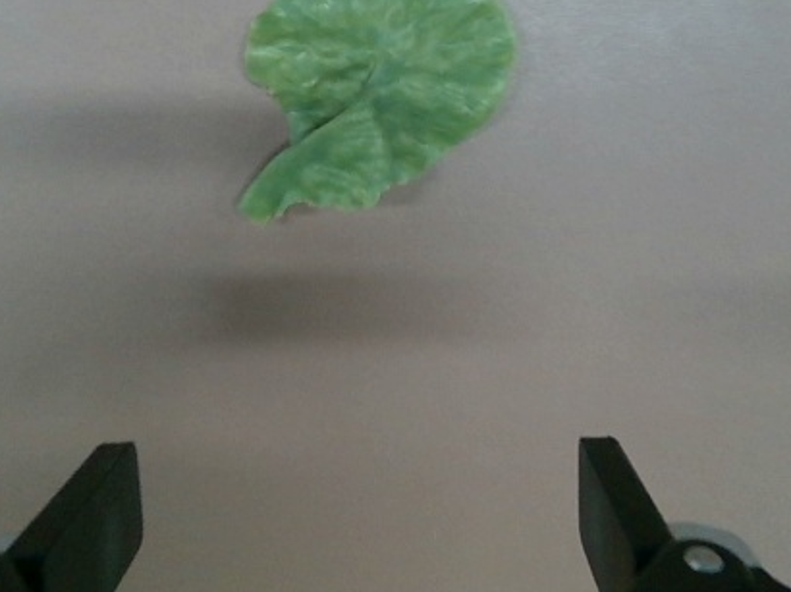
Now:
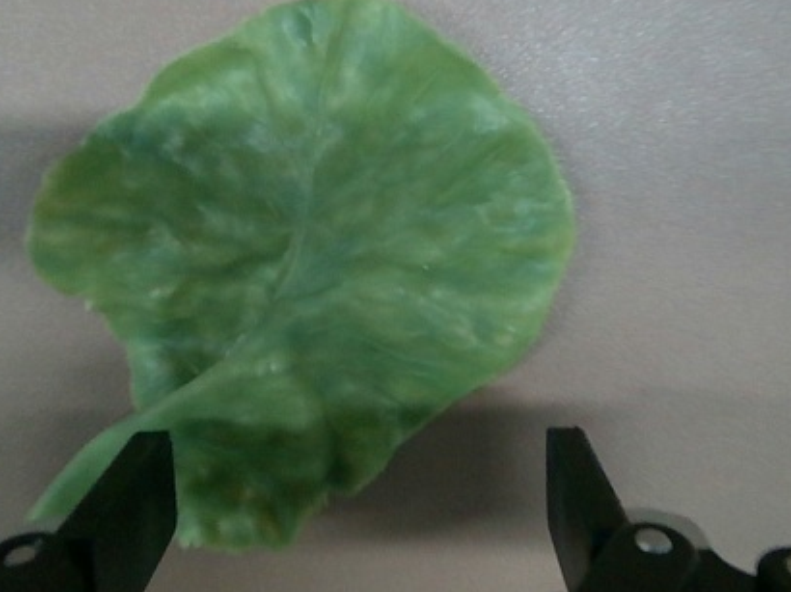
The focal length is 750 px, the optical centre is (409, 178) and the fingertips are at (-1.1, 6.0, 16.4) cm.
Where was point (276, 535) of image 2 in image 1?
[364, 203]
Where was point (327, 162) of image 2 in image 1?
[392, 18]
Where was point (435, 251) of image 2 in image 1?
[446, 65]
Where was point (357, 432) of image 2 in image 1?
[407, 156]
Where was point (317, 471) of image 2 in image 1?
[385, 174]
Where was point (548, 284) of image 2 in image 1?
[503, 80]
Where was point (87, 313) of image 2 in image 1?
[269, 96]
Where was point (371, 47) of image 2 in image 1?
out of view
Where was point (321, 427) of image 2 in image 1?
[388, 153]
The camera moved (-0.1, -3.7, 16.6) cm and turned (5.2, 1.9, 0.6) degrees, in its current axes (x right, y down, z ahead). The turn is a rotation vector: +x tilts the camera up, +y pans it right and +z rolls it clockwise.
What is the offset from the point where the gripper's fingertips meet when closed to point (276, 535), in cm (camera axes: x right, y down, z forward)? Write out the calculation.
Same point in image 1: (364, 203)
Lens distortion: small
Without the rotation = (364, 203) rotated by (-5.2, -1.9, -0.6) degrees = (339, 272)
Disparity in y = 272 - 535 = -263 px
Pixels from centre = 272 - 178 = 94 px
Depth = (focal length * move down - pixels from centre * move ahead) / disparity = (750 * (-3.7) - 94 * 16.6) / (-263) = (-2775 - 1560.4) / (-263) = -4335.4 / (-263) = 16.5 cm
Right of the camera = (x - centre x) * depth / focal length = (276 - 409) * 16.5 / 750 = -2.9 cm
Down from the camera = (y - centre y) * depth / focal length = (535 - 178) * 16.5 / 750 = 7.9 cm
Offset = (right, down, depth) - fingertips = (-2.9, 7.9, 16.5) - (-1.1, 6.0, 16.4) = (-1.8, 1.9, 0.1) cm
Would closing now pinch that exact spot? no
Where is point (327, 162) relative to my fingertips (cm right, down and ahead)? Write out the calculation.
Same point in image 1: (392, 18)
Lens distortion: small
Without the rotation = (392, 18) rotated by (-5.2, -1.9, -0.6) degrees = (366, 88)
Disparity in y = 88 - 162 = -74 px
Pixels from centre = 88 - 178 = -90 px
Depth = (focal length * move down - pixels from centre * move ahead) / disparity = (750 * (-3.7) - (-90) * 16.6) / (-74) = (-2775 - (-1494)) / (-74) = -1281 / (-74) = 17.3 cm
Right of the camera = (x - centre x) * depth / focal length = (327 - 409) * 17.3 / 750 = -1.9 cm
Down from the camera = (y - centre y) * depth / focal length = (162 - 178) * 17.3 / 750 = -0.4 cm
Offset = (right, down, depth) - fingertips = (-1.9, -0.4, 17.3) - (-1.1, 6.0, 16.4) = (-0.8, -6.4, 0.9) cm
Would closing now pinch that exact spot? no
